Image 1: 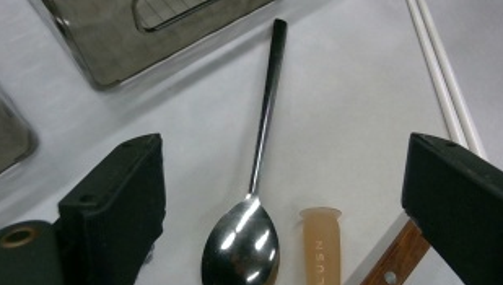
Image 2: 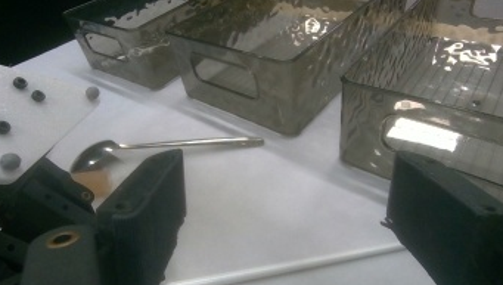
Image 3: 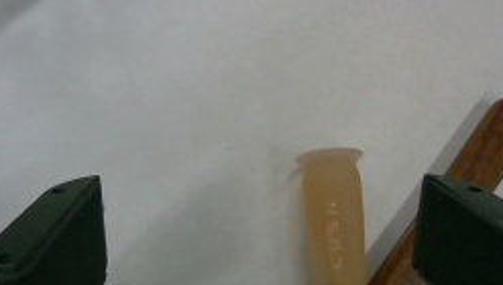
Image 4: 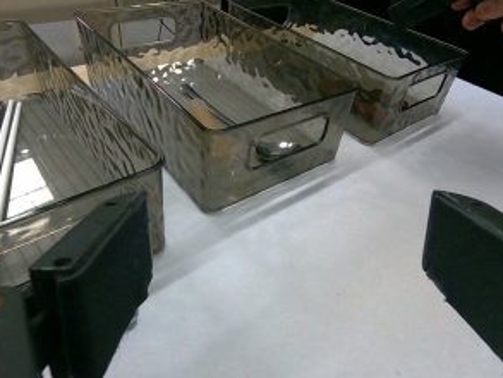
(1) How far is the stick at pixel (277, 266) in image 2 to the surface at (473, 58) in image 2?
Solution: As the crow flies, the stick at pixel (277, 266) in image 2 to the surface at (473, 58) in image 2 is 0.324 metres.
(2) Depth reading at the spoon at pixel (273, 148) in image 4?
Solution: The z-distance from the camera to the spoon at pixel (273, 148) in image 4 is 0.330 metres.
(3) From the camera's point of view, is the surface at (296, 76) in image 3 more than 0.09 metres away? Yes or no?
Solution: Yes.
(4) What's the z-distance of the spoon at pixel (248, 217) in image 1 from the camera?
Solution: The spoon at pixel (248, 217) in image 1 sits 0.177 metres from the camera.
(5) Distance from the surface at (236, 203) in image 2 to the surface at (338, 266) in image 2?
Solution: As the crow flies, the surface at (338, 266) in image 2 to the surface at (236, 203) in image 2 is 0.087 metres.
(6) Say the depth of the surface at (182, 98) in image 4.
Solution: The distance between the lens and the surface at (182, 98) in image 4 is 0.418 metres.
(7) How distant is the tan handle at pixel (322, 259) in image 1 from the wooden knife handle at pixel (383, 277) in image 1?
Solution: The Euclidean distance from the wooden knife handle at pixel (383, 277) in image 1 to the tan handle at pixel (322, 259) in image 1 measures 0.034 metres.
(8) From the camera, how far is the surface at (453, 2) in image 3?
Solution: The surface at (453, 2) in image 3 is at a depth of 0.178 metres.
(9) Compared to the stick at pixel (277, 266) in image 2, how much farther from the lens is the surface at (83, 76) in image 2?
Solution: The distance from the camera to the surface at (83, 76) in image 2 exceeds that to the stick at pixel (277, 266) in image 2 by 0.240 metres.
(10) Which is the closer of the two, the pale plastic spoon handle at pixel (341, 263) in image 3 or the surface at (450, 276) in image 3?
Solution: Between the pale plastic spoon handle at pixel (341, 263) in image 3 and the surface at (450, 276) in image 3, the lens is nearest to the surface at (450, 276) in image 3.
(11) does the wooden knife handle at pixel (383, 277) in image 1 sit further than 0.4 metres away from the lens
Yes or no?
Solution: No.
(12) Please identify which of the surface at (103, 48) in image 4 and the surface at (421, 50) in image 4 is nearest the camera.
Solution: Comparing the surface at (103, 48) in image 4 with the surface at (421, 50) in image 4, the nearer to the camera is the surface at (103, 48) in image 4.
